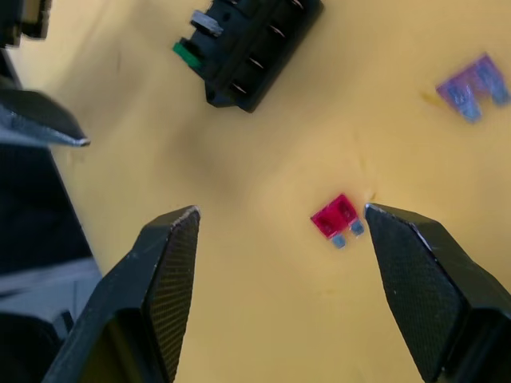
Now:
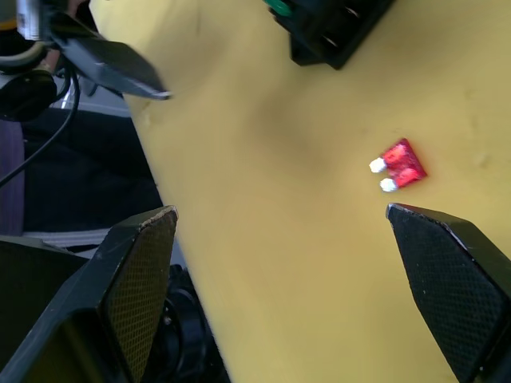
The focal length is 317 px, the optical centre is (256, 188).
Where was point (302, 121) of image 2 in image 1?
[220, 160]
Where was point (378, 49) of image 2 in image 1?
[282, 95]
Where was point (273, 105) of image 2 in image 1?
[193, 145]
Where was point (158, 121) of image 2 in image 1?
[79, 159]
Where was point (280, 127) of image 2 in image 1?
[201, 166]
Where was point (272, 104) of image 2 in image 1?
[192, 143]
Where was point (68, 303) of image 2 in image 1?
on the gripper
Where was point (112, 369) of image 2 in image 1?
on the gripper
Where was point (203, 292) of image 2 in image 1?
hidden
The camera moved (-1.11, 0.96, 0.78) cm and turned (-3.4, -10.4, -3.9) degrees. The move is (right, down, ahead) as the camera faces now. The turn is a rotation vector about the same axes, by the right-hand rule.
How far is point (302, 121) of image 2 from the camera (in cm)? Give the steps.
Same point in image 1: (220, 160)
Lens distortion: small
Corrected for the turn = (220, 160) rotated by (3.4, 10.4, 3.9) degrees = (280, 141)
Parallax in x = 280 − 302 = -22 px
Pixels from centre = 280 − 256 = 24 px
Depth = (focal length × move right − pixels from centre × move ahead) / parallax = (317 × (-1.11) − 24 × 0.78) / (-22) = (-351.87 − 18.72) / (-22) = -370.59 / (-22) = 16.8 cm
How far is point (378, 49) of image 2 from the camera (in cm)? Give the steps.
Same point in image 1: (282, 95)
Lens distortion: small
Corrected for the turn = (282, 95) rotated by (3.4, 10.4, 3.9) degrees = (350, 75)
Parallax in x = 350 − 378 = -28 px
Pixels from centre = 350 − 256 = 94 px
Depth = (focal length × move right − pixels from centre × move ahead) / parallax = (317 × (-1.11) − 94 × 0.78) / (-28) = (-351.87 − 73.32) / (-28) = -425.19 / (-28) = 15.2 cm
